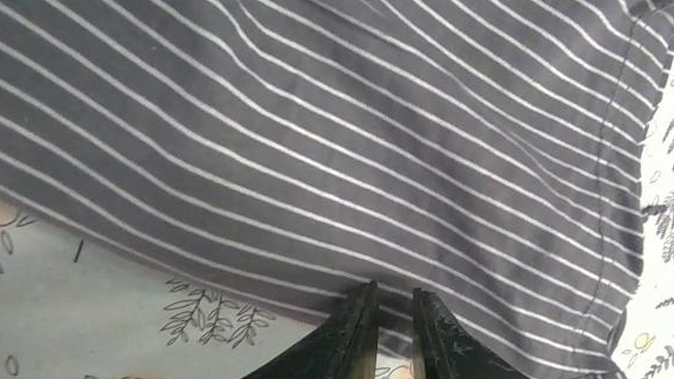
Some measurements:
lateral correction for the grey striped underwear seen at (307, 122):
Left.
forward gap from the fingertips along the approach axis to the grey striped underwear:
26 mm.
